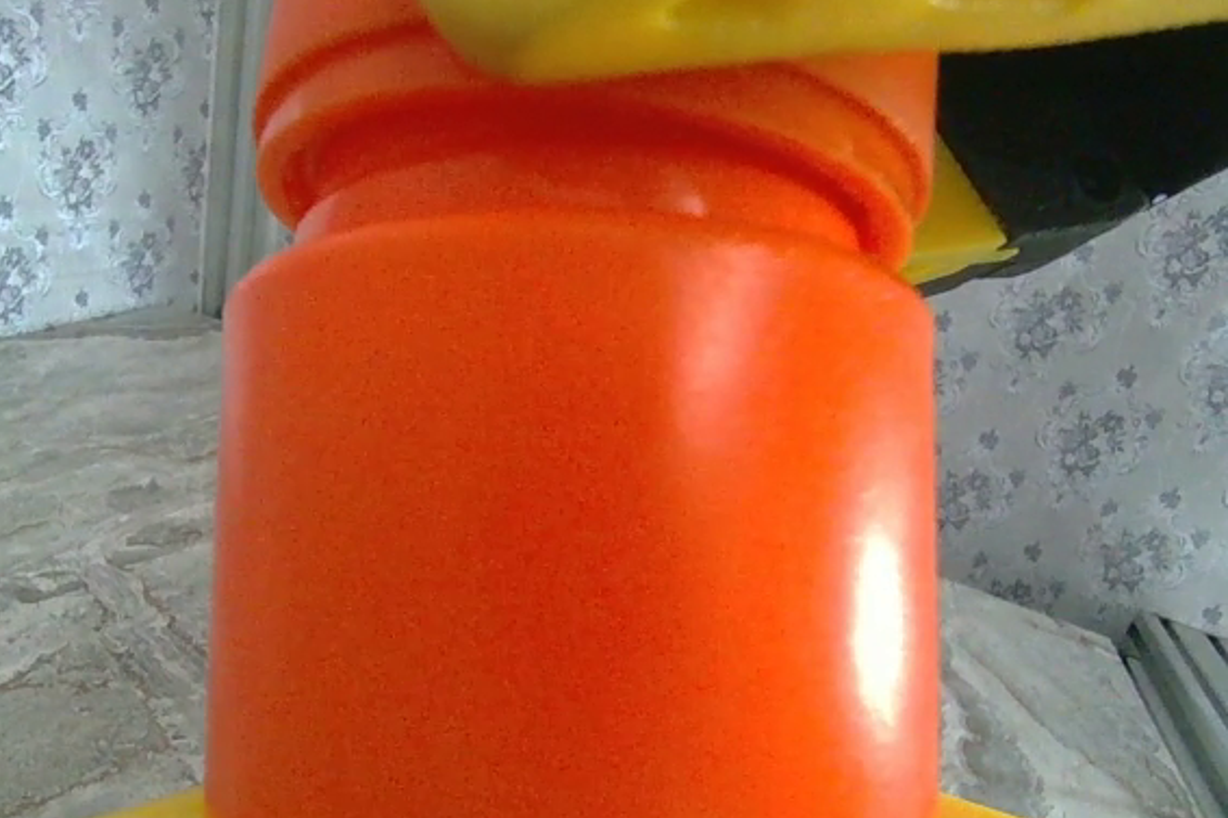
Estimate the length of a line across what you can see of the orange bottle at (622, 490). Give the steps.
Real size ≈ 4.8 cm
Edges: (220, 490), (931, 490)
Size in the image = 931 - 220 = 711 px
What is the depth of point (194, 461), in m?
0.459
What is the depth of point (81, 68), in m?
0.531
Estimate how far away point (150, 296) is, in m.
0.657
